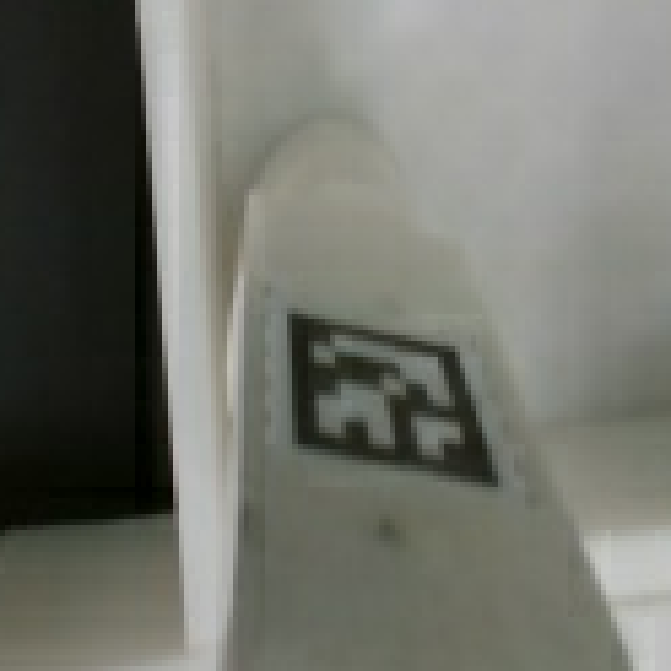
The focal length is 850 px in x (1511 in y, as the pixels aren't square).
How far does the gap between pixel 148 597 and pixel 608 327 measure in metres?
0.088

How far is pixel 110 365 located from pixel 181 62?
0.048 metres

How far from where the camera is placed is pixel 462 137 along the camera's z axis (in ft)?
0.495

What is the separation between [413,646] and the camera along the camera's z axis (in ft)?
0.216

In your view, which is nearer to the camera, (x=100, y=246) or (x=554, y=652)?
(x=554, y=652)

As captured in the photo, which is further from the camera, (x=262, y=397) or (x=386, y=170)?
(x=386, y=170)

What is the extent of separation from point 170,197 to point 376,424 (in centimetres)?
4.8

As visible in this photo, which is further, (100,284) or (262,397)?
(100,284)

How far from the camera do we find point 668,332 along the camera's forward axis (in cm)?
16.0

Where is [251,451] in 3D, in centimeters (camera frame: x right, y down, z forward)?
(-0.8, 0.6, 8.1)

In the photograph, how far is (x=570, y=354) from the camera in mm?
160

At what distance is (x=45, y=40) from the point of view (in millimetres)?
144

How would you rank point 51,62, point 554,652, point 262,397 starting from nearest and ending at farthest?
1. point 554,652
2. point 262,397
3. point 51,62

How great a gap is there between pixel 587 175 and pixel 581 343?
0.059ft

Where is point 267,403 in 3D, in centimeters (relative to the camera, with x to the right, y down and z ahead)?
(-0.7, 0.4, 8.8)

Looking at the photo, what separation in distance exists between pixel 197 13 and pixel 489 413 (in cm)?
6.2

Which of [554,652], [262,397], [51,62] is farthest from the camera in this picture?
[51,62]

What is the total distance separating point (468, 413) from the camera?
3.66 inches

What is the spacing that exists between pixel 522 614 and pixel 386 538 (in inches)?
0.47

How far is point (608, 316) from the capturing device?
15.9 centimetres

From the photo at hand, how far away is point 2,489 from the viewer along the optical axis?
159 millimetres

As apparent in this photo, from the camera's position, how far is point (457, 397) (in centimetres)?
9.6

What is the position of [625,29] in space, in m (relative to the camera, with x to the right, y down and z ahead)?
(0.050, -0.030, 0.149)
